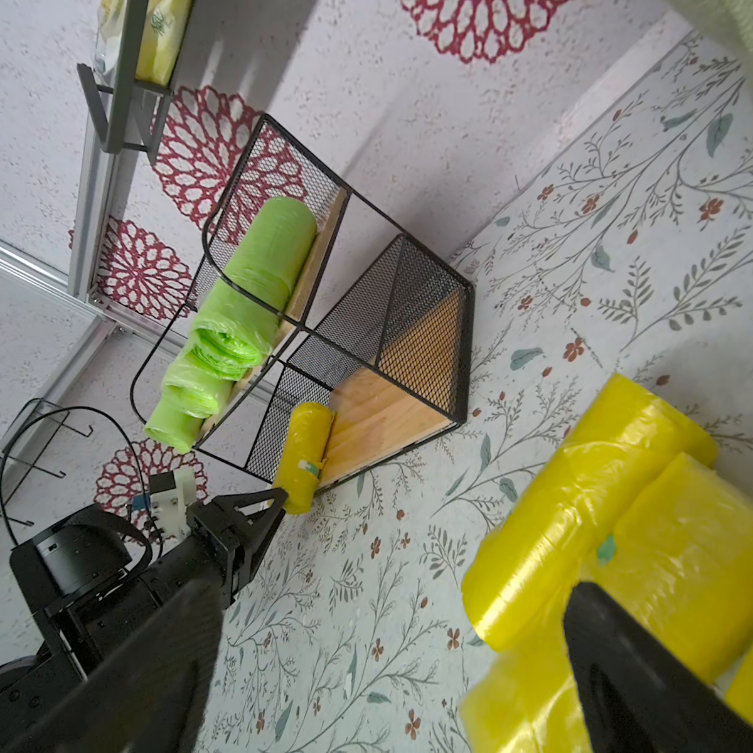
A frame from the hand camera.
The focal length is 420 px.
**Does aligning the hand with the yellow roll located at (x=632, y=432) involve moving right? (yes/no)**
yes

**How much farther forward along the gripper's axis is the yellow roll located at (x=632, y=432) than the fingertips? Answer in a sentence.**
The yellow roll located at (x=632, y=432) lies ahead of the gripper tips, along the gripper axis, by 3.6 inches.

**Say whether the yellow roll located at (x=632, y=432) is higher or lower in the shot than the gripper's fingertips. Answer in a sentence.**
In the shot, the yellow roll located at (x=632, y=432) appears higher than the gripper's fingertips.

